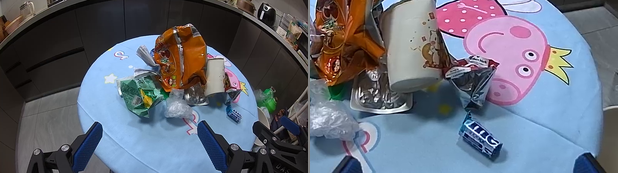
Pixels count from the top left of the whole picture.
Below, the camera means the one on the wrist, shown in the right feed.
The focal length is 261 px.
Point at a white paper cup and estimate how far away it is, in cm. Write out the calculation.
Location: (410, 43)
Edge pixels: (385, 49), (442, 38)
Apparent size = √((442 - 385)² + (49 - 38)²) = 58 px
Physical size ≈ 5.5 cm
Distance from the camera = focal length · physical size / apparent size = 261 · 5.5 / 58 = 24.8 cm
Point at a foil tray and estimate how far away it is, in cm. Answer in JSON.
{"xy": [380, 97], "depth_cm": 26.3}
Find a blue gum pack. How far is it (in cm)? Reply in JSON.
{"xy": [482, 140], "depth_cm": 22.1}
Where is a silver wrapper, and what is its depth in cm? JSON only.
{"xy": [473, 81], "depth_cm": 23.6}
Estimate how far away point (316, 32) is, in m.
0.286
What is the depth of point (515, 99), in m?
0.274
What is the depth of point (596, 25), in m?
1.331
